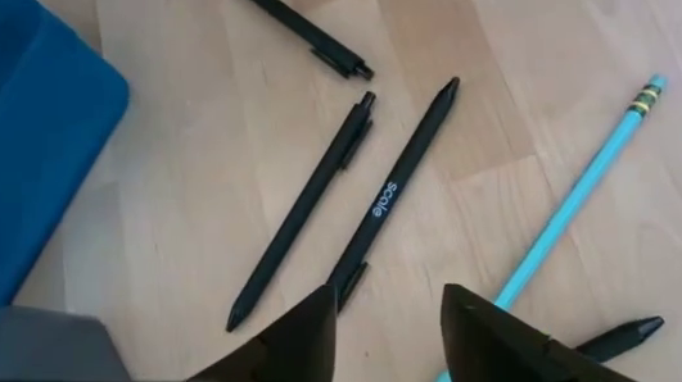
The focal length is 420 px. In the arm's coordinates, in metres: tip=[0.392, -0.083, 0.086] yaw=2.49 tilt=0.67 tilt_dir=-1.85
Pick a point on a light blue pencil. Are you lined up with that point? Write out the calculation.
Light blue pencil: at (646, 99)
Where the gripper would land if lowered vertically: (430, 321)
Offset right in the picture ≈ 0.101 m
Offset up in the picture ≈ 0.093 m
Picture right, in the arm's axes = (cos(yaw), sin(yaw)) = (cos(2.49), sin(2.49)) = (-0.795, 0.606)
Picture up, in the arm's axes = (-sin(yaw), cos(yaw)) = (-0.606, -0.795)
Move = offset right · picture right + offset up · picture up = 0.101 · (-0.795, 0.606) + 0.093 · (-0.606, -0.795) = (-0.137, -0.013) m
Goal = tip + move = (0.392, -0.083) + (-0.137, -0.013) = (0.255, -0.096) m
Length of the move = √((-0.137)² + (-0.013)²) = 0.138 m
Lined up (within 0.02 m)? 0.138 ≥ 0.02, so no
